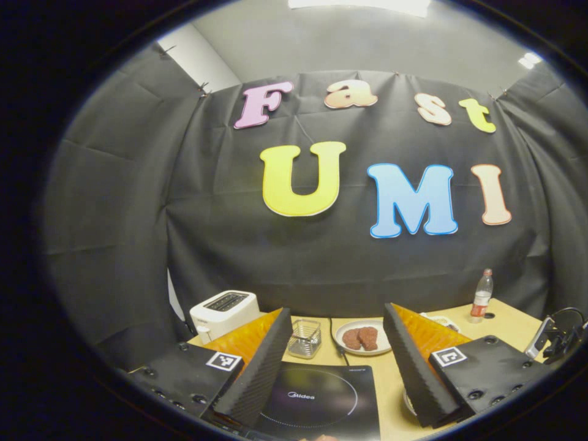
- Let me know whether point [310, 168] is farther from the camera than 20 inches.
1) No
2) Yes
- 2)
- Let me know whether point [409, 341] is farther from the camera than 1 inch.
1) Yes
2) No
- 1)
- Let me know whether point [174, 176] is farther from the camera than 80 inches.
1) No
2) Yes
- 1)
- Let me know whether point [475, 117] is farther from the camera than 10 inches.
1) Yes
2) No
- 1)
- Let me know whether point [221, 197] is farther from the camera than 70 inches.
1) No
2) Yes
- 1)
